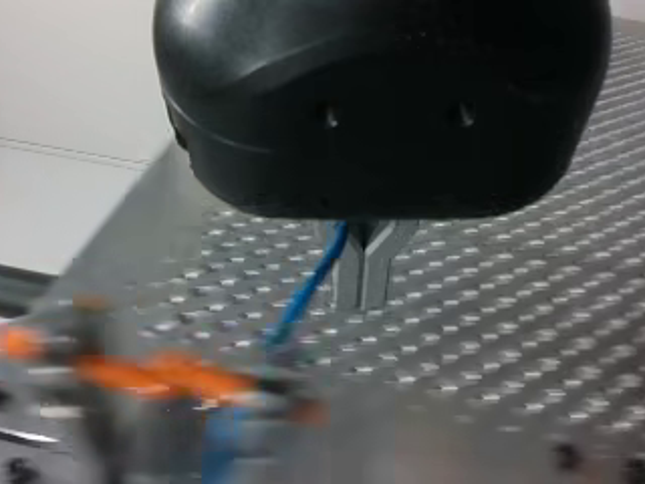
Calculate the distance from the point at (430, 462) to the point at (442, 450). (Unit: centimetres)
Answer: 0.9 centimetres.
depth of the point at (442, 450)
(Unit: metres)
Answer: 0.263 metres.
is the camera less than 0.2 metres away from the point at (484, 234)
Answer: No.
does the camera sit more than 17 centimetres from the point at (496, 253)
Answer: Yes.
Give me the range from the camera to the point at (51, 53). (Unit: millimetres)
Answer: 1447 millimetres.
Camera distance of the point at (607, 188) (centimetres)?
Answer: 44.5 centimetres.
